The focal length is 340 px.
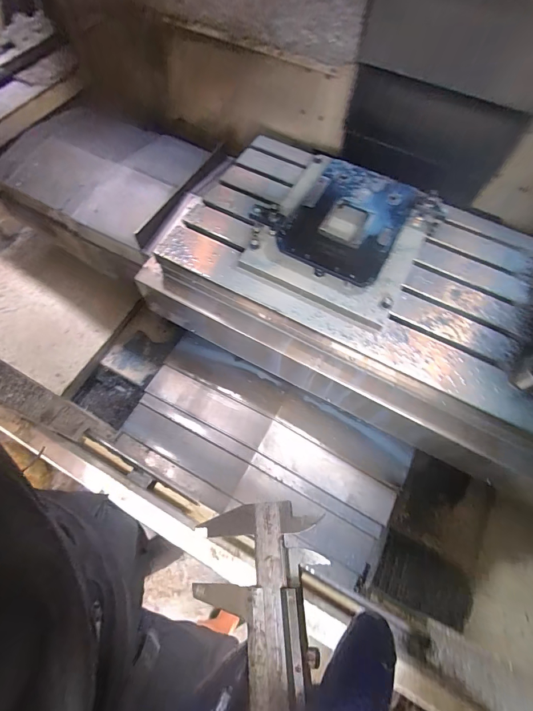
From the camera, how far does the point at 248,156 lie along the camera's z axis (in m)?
1.071

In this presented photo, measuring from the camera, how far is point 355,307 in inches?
31.68

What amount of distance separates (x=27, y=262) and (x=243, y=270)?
3.780 ft

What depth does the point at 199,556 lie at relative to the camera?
2.222 ft

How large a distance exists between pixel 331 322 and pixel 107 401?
3.315 feet

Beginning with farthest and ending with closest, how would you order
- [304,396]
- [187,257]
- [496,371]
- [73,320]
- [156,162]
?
[73,320]
[156,162]
[304,396]
[187,257]
[496,371]

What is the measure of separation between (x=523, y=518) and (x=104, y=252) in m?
1.671

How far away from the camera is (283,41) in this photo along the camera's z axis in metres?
1.212

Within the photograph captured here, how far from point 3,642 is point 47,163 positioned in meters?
1.464

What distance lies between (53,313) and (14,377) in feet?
3.167

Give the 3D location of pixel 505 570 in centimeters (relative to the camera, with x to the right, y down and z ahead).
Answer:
(73.5, 66.3, 104.6)

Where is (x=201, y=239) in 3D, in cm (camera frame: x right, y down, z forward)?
(-17.7, -31.5, 92.7)

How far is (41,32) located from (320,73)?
1016 millimetres

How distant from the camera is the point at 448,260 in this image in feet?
2.969

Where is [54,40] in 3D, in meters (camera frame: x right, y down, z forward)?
(-0.886, -1.316, 1.421)

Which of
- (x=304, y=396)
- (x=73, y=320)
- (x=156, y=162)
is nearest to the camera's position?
(x=304, y=396)

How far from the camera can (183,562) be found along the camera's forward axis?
1.119 metres

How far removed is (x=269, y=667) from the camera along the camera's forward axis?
146 millimetres

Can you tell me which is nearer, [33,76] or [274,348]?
[274,348]

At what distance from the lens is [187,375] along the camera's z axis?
113.1cm

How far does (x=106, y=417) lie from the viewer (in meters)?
1.320

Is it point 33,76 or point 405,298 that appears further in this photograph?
point 33,76

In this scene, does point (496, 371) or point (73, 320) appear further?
point (73, 320)
